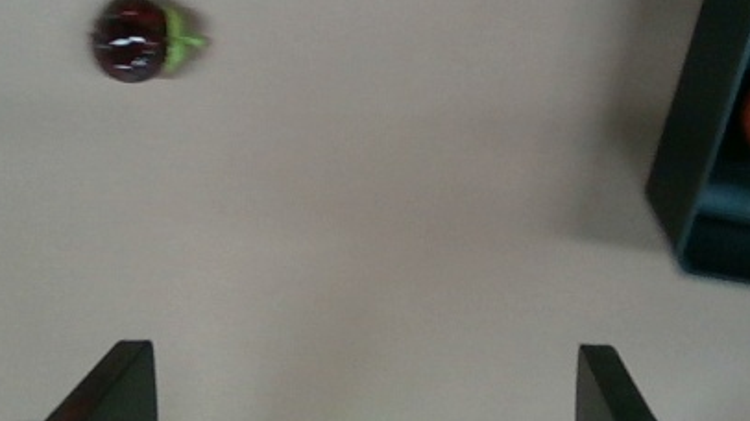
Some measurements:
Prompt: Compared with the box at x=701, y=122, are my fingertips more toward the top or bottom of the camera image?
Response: bottom

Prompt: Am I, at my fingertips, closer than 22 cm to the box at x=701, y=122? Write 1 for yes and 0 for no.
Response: 0

